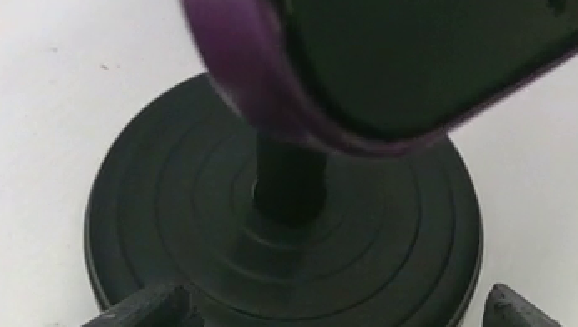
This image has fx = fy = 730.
which is deeper the spot at (x=70, y=112) or the spot at (x=577, y=316)
the spot at (x=70, y=112)
how far the spot at (x=157, y=34) from the spot at (x=577, y=316)
No need to be exact. Say it as you would aloud.
one hundred sixty-six millimetres
In this picture, how far from the camera is the spot at (x=172, y=155)? No need to be exact. Say it as you would aloud.
two hundred sixteen millimetres
Is the spot at (x=112, y=124) nearer than 140 millimetres to the camera or not? Reply YES or NO.
NO
